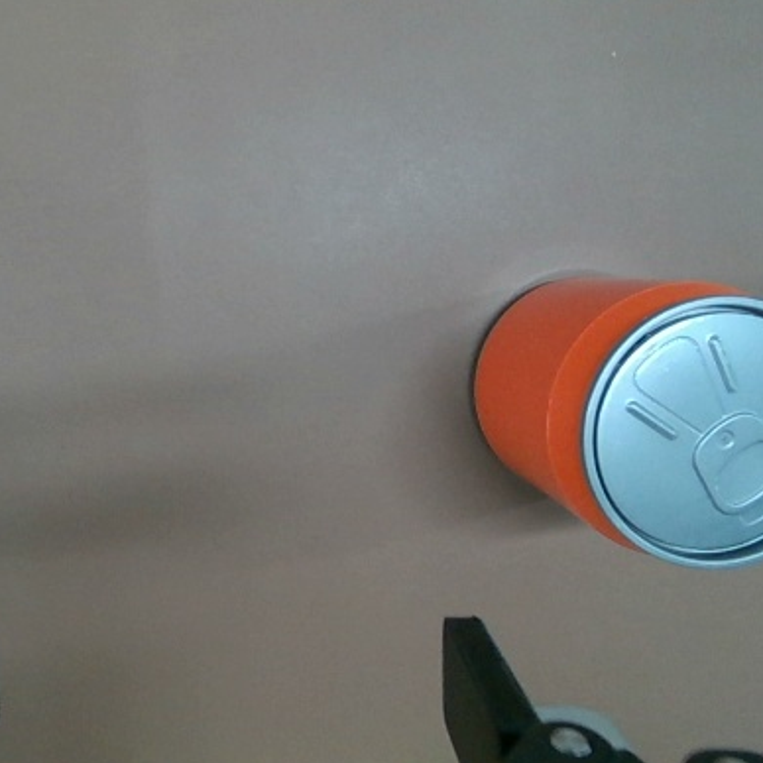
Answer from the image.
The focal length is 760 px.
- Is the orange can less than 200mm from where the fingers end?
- no
